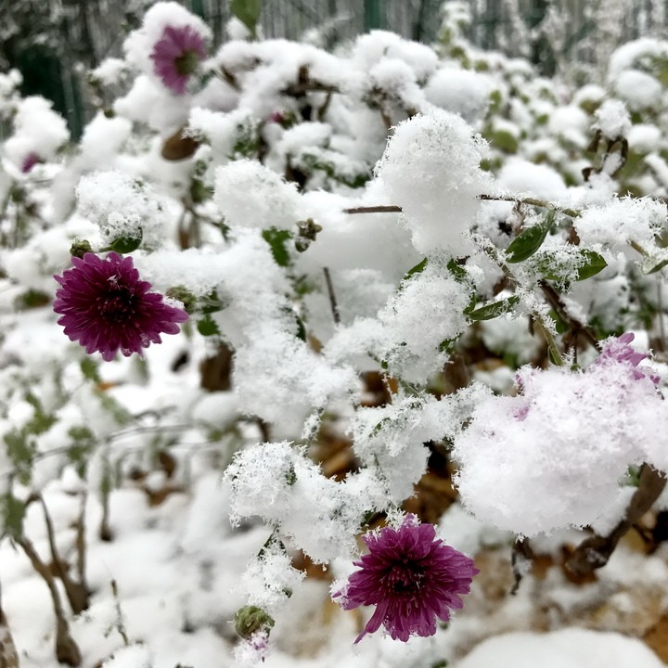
the purple chrysanthemum flower at x=407, y=580_width ... 4.5 cm
camera depth of the purple chrysanthemum flower at x=407, y=580 ... 28.1 cm
